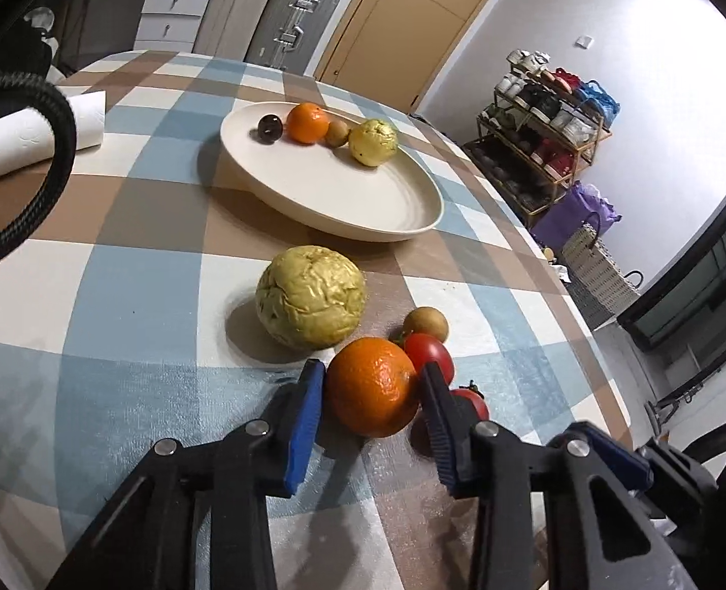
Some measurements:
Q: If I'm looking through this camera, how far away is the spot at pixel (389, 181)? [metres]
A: 0.294 metres.
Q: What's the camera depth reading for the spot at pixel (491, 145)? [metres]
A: 1.712 metres.
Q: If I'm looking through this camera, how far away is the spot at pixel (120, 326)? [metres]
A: 0.105 metres.
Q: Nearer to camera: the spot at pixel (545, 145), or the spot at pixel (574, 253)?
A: The spot at pixel (574, 253).
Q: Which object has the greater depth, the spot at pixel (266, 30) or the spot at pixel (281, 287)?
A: The spot at pixel (266, 30).
